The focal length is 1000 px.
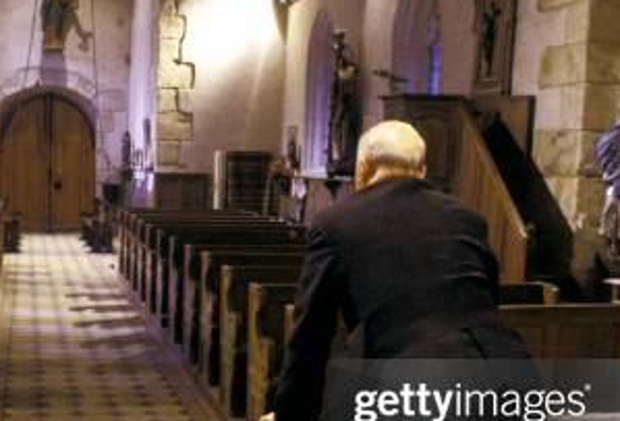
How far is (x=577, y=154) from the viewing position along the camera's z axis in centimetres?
805

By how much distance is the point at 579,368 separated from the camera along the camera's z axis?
16.7 ft

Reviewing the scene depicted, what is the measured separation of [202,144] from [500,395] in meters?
15.2

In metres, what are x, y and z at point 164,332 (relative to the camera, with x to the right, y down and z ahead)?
(-1.34, 1.13, 9.13)

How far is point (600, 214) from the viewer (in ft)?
26.7

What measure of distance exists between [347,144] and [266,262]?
6.09 metres

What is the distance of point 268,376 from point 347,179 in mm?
7234

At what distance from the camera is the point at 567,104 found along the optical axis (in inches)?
324

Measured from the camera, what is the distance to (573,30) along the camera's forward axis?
816 cm

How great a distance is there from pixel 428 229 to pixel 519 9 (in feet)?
23.8

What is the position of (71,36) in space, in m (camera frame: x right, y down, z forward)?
(-4.93, -3.60, 20.66)

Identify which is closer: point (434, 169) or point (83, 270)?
point (434, 169)

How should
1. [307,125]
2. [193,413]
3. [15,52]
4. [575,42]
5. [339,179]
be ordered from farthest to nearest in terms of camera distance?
[15,52]
[307,125]
[339,179]
[575,42]
[193,413]

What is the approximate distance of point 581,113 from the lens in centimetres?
799

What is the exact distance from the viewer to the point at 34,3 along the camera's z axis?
804 inches

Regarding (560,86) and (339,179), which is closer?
(560,86)

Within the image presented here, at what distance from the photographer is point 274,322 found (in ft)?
18.2

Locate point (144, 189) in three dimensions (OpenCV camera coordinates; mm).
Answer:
(-3035, -383, 18236)

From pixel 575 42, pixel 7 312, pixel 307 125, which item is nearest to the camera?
pixel 575 42

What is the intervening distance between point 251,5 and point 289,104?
1.83 meters

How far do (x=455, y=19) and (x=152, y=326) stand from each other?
443 centimetres

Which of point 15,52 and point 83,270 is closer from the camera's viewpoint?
point 83,270

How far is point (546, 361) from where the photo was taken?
5014 millimetres
